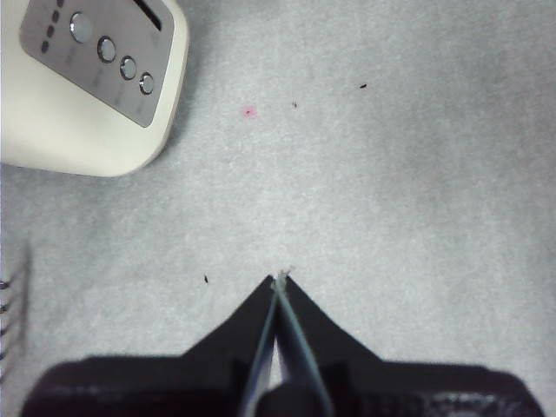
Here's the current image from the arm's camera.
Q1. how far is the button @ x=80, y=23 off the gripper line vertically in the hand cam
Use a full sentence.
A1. The up/down move of the end effector in its own frame that lines it up with the button @ x=80, y=23 is 0.087 m up.

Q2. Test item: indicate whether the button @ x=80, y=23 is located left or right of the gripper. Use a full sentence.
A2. Relative to my fingers, the button @ x=80, y=23 is on my left.

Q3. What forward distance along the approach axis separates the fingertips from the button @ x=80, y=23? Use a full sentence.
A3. In the gripper's forward direction, the gap from the tips to the button @ x=80, y=23 measures 0.095 m.

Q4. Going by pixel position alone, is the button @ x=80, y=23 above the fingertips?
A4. Yes.

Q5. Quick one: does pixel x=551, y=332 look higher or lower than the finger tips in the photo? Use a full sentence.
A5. In the photo, pixel x=551, y=332 appears lower than the finger tips.

